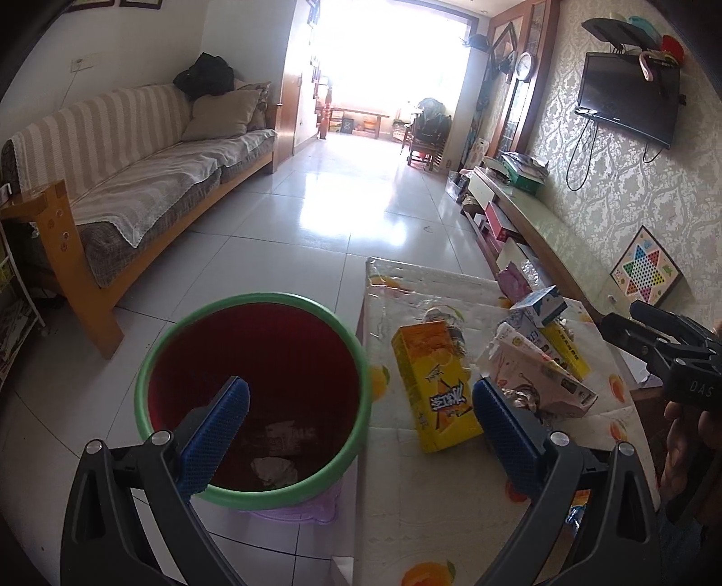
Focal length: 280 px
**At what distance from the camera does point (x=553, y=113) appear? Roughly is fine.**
around 4 feet

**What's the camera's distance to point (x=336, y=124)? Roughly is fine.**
around 13 feet

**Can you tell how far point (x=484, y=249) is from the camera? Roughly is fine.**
around 5 feet

